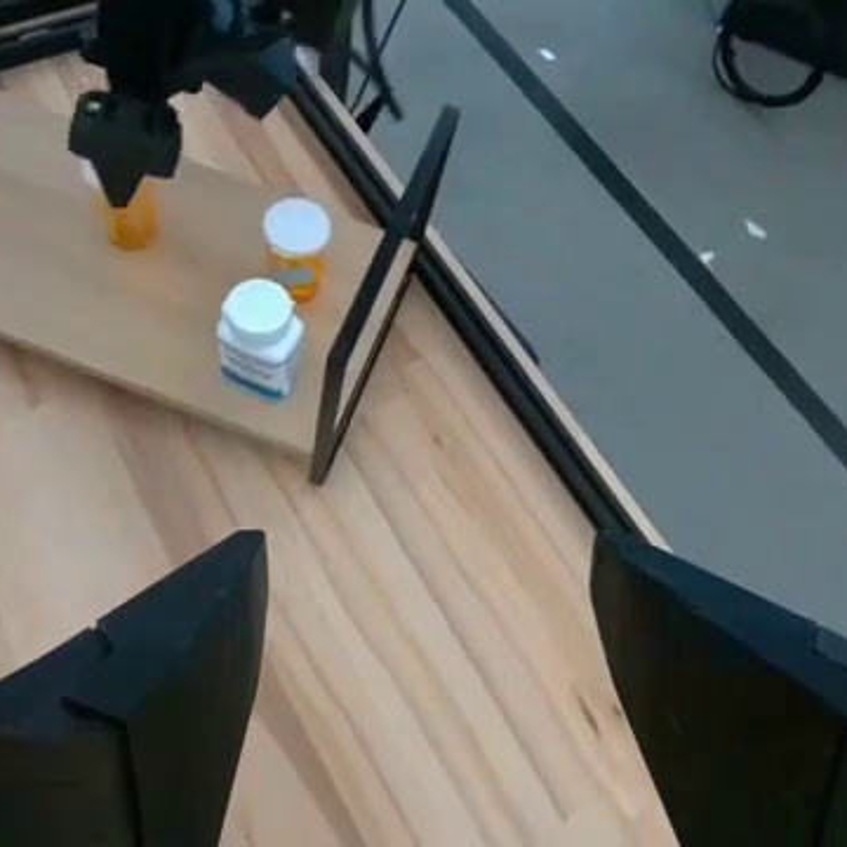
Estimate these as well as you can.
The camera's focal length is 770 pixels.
Input: How wide does the white bottle at (259, 330) measure? No need to be exact. Spell it out.
Output: Fifty-two millimetres
Input: Find the distance between the white bottle at (259, 330) and the camera. No need to be exact. Spell it out.
Output: Four hundred fifty-two millimetres
